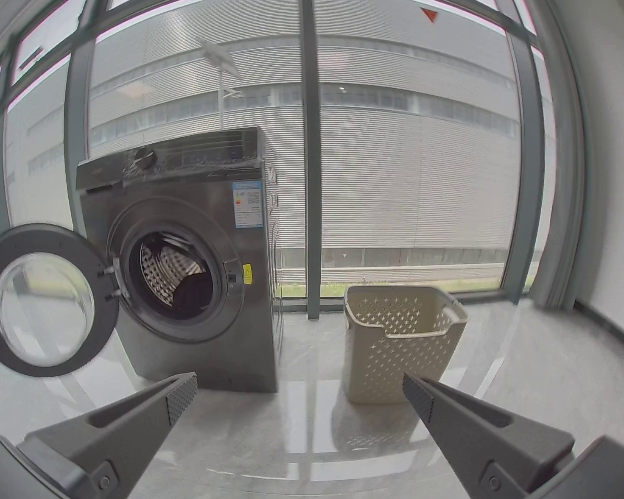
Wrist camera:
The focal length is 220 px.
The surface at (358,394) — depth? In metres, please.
0.629 metres.
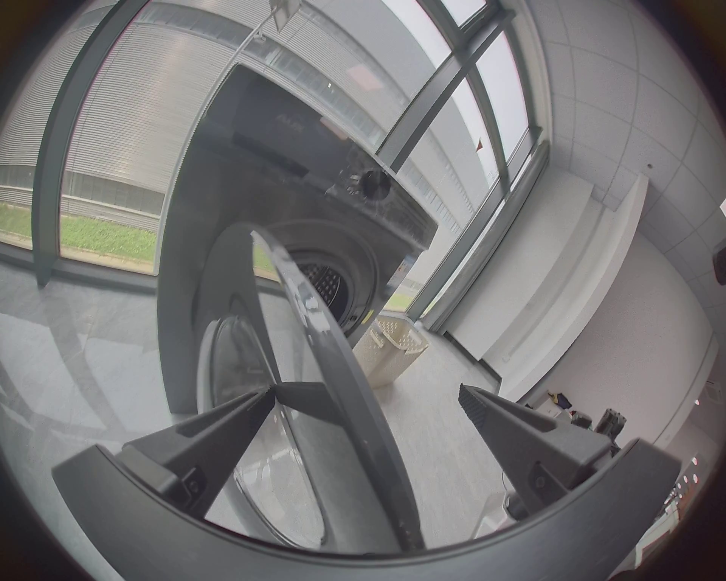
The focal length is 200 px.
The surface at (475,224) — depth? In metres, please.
1.923 metres.
